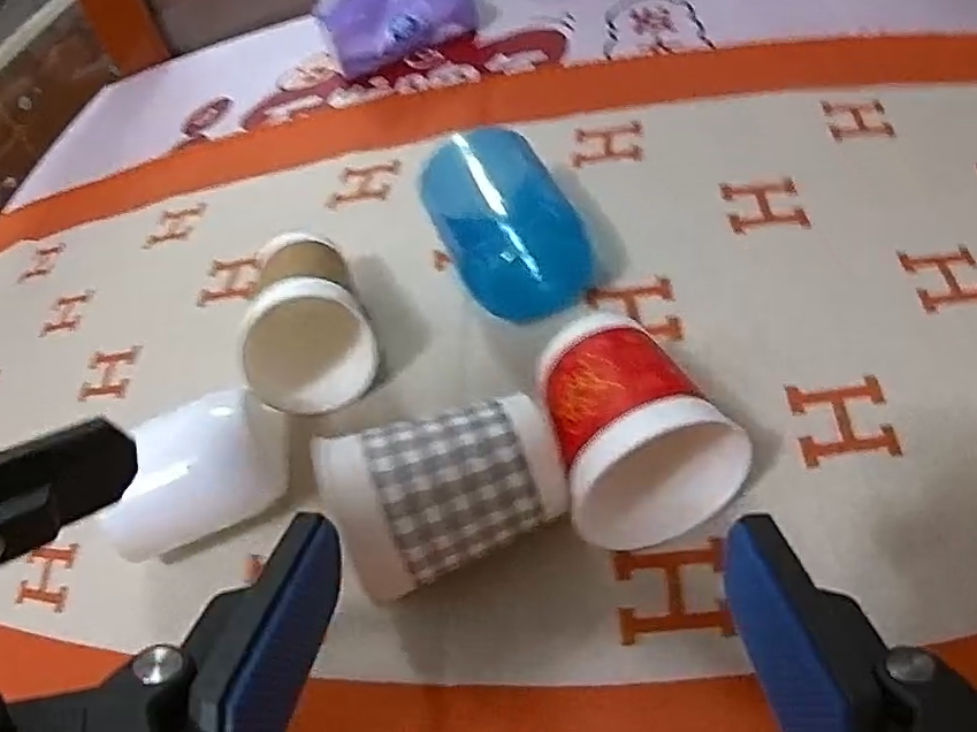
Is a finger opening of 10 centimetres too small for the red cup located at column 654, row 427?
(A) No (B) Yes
(A) No
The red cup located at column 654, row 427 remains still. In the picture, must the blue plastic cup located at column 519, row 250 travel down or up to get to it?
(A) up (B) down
(B) down
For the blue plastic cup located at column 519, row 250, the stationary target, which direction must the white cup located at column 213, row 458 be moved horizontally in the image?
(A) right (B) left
(A) right
